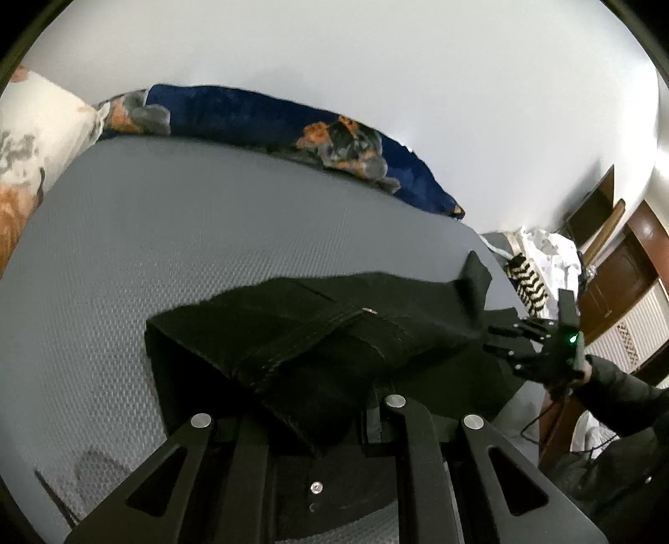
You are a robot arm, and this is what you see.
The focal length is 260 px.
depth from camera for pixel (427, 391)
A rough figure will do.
0.29 meters
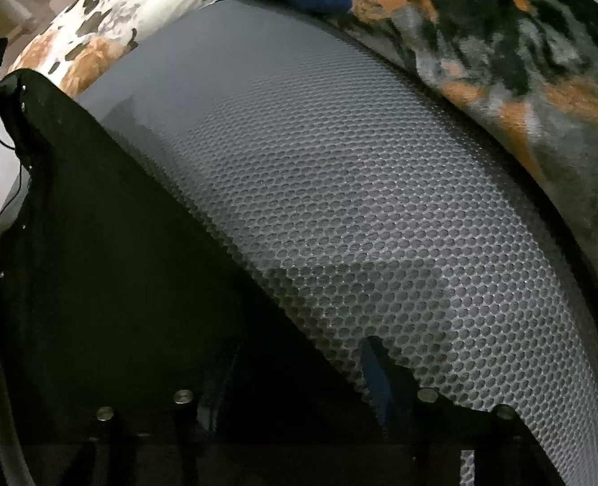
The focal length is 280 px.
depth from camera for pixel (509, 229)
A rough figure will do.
0.12 meters
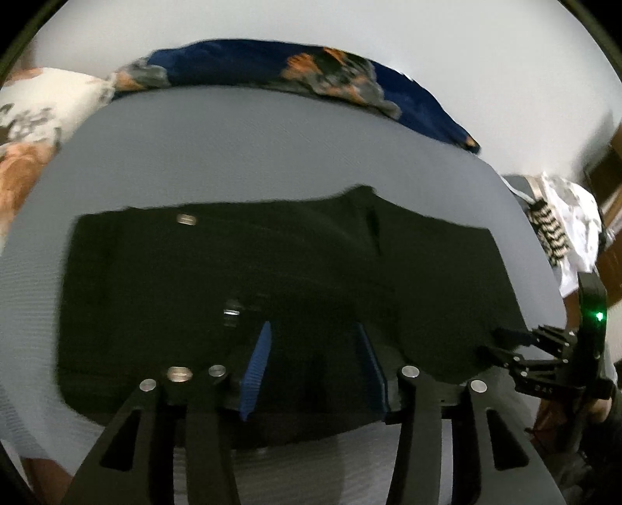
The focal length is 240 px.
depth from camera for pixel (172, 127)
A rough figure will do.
0.28 meters
